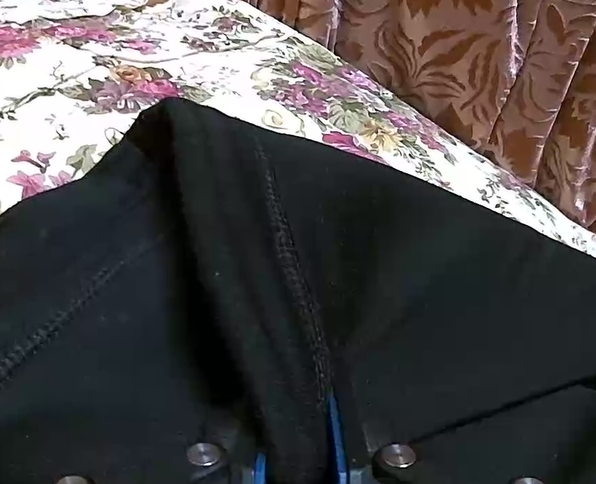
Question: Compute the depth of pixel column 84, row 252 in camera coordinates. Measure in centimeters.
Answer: Maybe 12.3 centimeters.

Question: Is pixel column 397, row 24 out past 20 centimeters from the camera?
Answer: yes

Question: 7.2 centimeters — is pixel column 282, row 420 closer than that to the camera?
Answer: no

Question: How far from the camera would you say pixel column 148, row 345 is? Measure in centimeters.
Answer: Around 11.4 centimeters.

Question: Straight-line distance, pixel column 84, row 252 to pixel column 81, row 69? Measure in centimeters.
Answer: That's roughly 18.5 centimeters.

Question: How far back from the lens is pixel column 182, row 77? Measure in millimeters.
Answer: Around 294 millimeters.

